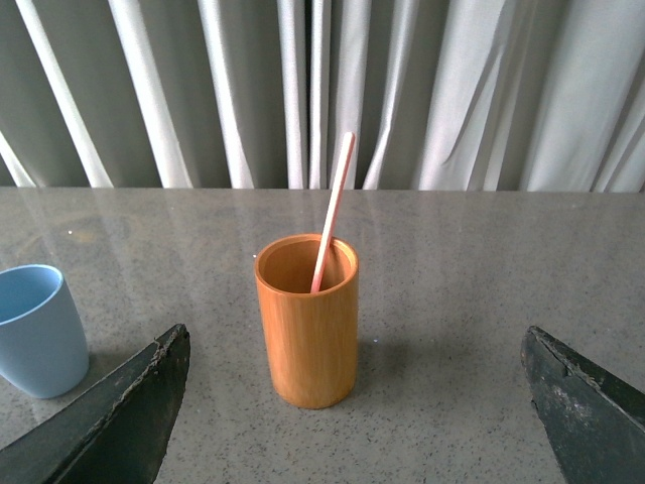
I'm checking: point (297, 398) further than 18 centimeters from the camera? yep
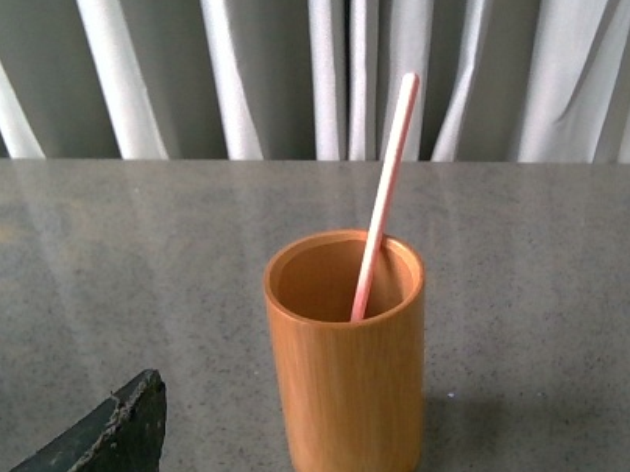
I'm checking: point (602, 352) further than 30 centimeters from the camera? yep
